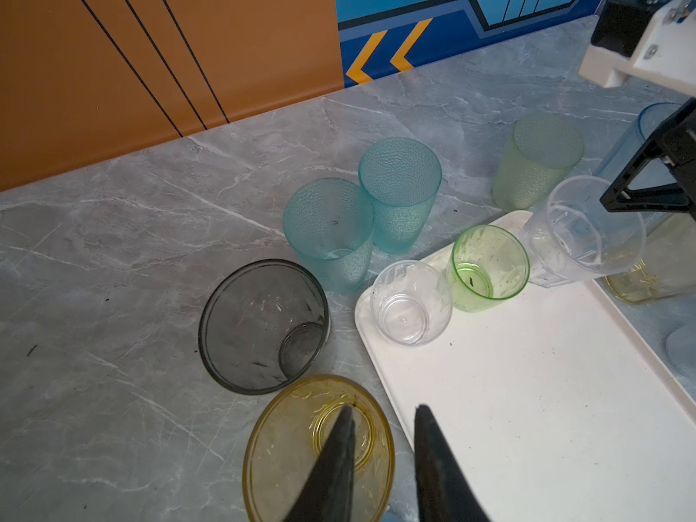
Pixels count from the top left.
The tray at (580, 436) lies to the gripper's right.
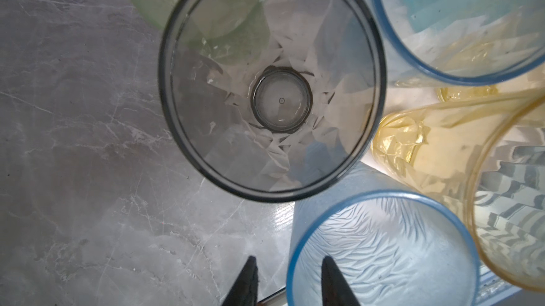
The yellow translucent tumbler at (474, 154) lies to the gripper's right.
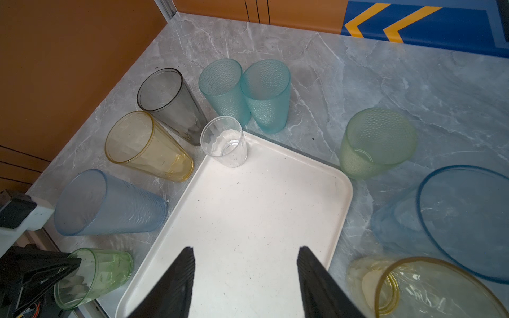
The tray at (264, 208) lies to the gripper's right.
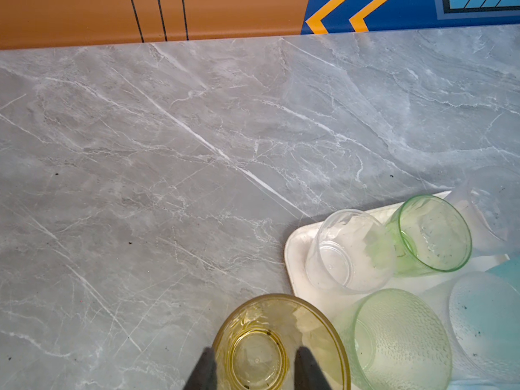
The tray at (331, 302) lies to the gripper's right.
